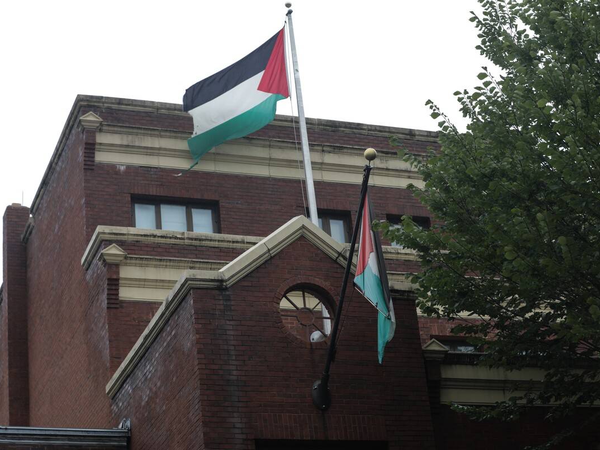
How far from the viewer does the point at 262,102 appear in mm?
22422

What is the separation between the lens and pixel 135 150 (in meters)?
23.2

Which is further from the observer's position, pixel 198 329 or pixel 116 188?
pixel 116 188

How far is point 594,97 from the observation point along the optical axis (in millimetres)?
13572

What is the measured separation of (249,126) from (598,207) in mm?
11468

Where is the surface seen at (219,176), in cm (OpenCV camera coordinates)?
(-198, -119, 2366)

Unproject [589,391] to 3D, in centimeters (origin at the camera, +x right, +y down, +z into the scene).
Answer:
(426, 245, 1424)

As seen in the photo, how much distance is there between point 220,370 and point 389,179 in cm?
1267

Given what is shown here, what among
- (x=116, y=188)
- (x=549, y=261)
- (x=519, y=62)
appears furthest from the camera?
(x=116, y=188)

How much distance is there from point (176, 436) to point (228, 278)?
7.93ft

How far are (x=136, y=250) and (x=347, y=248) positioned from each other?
23.4ft

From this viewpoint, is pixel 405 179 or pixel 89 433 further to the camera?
pixel 405 179

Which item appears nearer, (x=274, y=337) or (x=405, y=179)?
(x=274, y=337)

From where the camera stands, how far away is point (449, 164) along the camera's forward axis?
1522cm

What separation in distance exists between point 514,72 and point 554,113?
347 centimetres

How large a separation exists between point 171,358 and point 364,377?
2914mm

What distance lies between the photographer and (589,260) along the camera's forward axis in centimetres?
1267

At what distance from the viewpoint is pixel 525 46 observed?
15.6m

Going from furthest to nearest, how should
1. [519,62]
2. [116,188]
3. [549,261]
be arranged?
[116,188]
[519,62]
[549,261]

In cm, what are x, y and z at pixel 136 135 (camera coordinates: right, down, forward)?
(-393, -214, 2325)

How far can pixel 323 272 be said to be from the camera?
15.0 meters

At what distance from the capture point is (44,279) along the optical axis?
2603 centimetres

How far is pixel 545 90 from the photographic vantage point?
1388 centimetres
